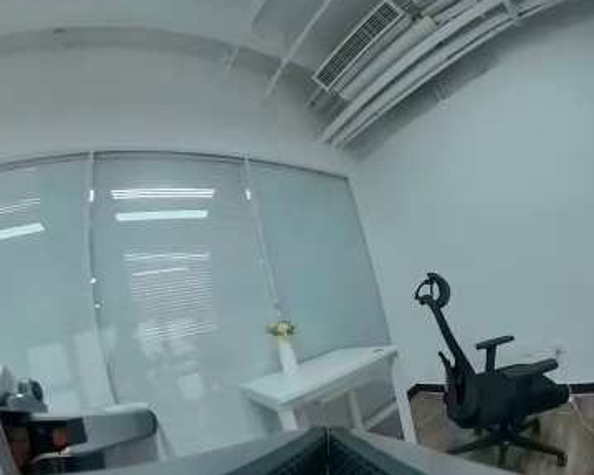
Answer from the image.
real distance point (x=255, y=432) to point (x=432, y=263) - 6.6 ft
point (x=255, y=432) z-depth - 4.1 ft
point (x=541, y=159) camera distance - 4.5 ft
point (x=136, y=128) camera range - 5.6 ft
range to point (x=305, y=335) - 5.6 ft
